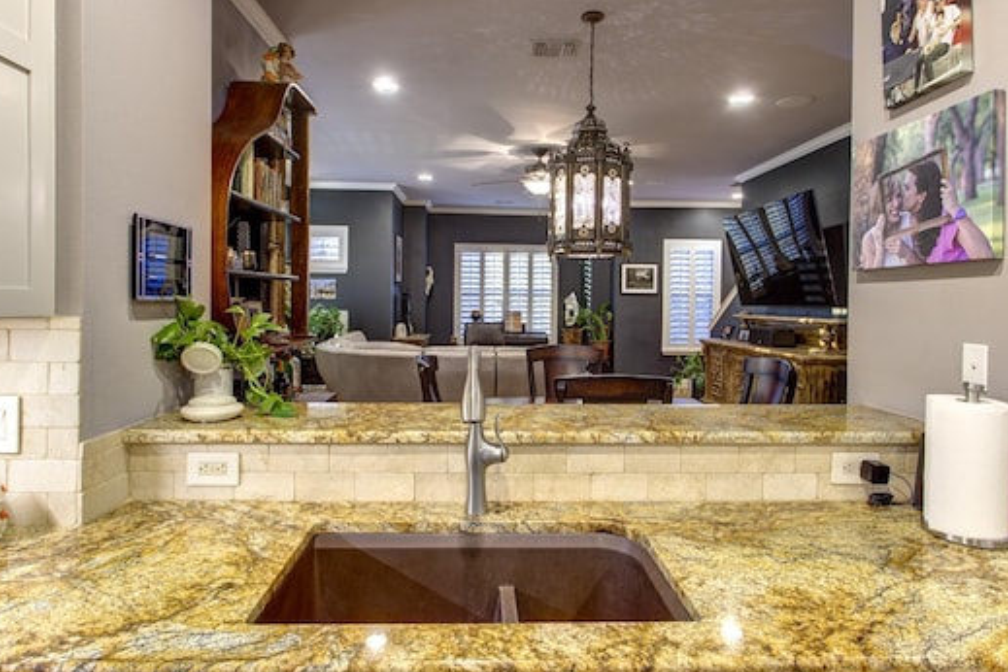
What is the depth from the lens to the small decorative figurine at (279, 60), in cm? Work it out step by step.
Edge pixels: (281, 41), (281, 82)
Physical size parallel to the image plane ~ 17.4 cm
Size in the image = 82 - 41 = 41 px
Focal length ~ 610 px
Depth = focal length * physical size / size in the image = 610 * 17.4 / 41 = 258.9 cm
